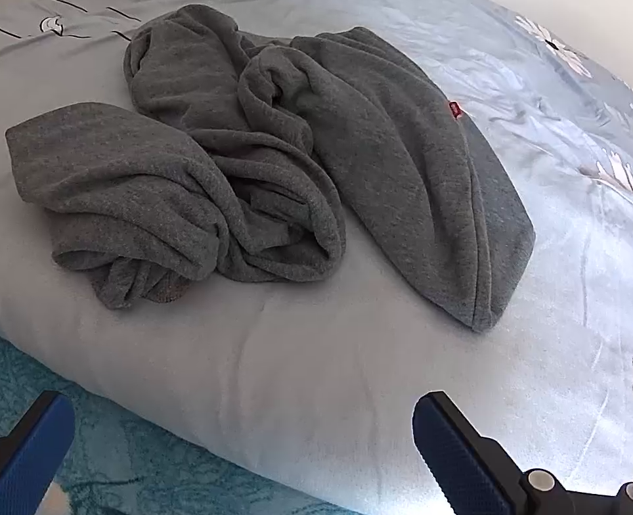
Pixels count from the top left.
Q: The sweater at <276, 156> and the small red tag at <455, 108>: which is further from the camera?
A: the small red tag
Q: Compared with the spot at pixel <475, 184>, is the spot at pixel <412, 451> closer to the camera?
A: yes
Q: camera to the spot at pixel <314, 235> distance pls
Give it in cm.
A: 21.1 cm
Q: The spot at pixel <489, 217> is how far from the camera (cm)?
A: 23.9 cm
Q: I want to know how far the small red tag at <455, 108> is from the sweater at <276, 156>. Give it in cm.
A: 14.5 cm
Q: Report the depth value at the spot at pixel <409, 154>. Give it in cm.
A: 23.5 cm
